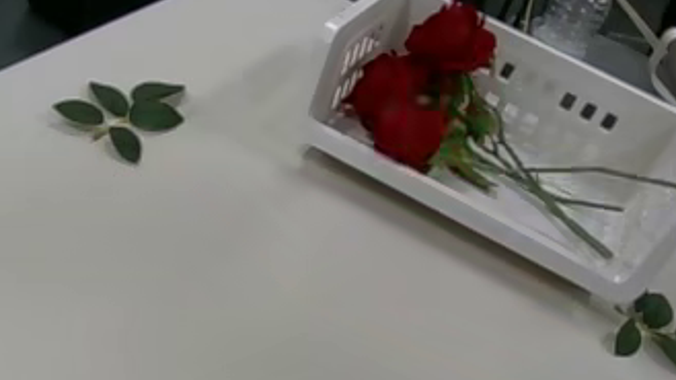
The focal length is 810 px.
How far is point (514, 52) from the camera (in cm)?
88.9
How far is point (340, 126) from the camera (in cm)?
83.1
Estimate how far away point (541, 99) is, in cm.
89.9
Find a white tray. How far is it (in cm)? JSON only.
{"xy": [543, 105], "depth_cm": 90.2}
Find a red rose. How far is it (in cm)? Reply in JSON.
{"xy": [459, 35], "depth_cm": 79.6}
